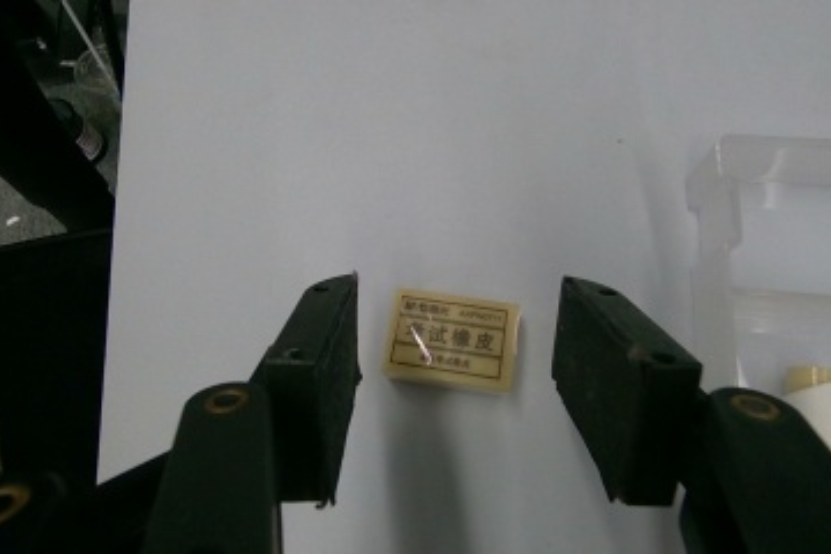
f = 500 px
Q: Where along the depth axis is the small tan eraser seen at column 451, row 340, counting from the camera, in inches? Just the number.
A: 5.0
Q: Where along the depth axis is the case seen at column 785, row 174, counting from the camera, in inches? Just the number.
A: 5.7
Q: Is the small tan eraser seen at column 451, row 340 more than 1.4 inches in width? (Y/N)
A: N
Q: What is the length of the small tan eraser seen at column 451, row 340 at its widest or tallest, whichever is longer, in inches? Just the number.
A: 1.2
